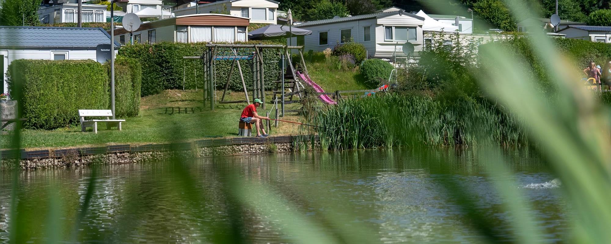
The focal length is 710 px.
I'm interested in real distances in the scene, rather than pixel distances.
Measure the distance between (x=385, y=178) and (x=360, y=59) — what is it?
2625 centimetres

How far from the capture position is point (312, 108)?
18.2m

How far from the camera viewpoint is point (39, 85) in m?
14.5

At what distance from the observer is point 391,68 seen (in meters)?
34.8

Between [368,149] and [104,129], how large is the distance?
55.8 ft

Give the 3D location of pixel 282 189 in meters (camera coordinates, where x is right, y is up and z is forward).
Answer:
(-0.03, -0.08, 0.86)

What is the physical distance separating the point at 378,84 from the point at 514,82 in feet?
110

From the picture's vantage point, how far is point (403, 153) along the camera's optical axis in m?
0.96

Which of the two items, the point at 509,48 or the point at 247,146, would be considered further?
the point at 247,146

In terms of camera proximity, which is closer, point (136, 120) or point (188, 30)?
point (136, 120)

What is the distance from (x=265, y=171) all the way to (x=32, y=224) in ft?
10.2

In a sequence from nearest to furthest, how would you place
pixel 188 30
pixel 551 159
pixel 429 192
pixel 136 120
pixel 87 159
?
pixel 551 159 → pixel 429 192 → pixel 136 120 → pixel 87 159 → pixel 188 30

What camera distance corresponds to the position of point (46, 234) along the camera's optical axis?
0.59 m

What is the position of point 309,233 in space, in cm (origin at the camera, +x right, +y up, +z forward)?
(0, -9, 59)

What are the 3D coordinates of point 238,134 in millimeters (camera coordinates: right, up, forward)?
(-1605, -302, 16844)

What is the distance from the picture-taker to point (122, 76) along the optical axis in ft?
66.7

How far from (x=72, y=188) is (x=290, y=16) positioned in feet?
87.5

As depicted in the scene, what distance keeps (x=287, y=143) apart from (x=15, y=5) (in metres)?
17.4

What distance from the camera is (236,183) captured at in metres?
0.62

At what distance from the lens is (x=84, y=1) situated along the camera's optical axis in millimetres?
57531

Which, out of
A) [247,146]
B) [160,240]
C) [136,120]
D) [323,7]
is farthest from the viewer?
[323,7]

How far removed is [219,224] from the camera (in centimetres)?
60

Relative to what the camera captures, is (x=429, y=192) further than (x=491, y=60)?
Yes
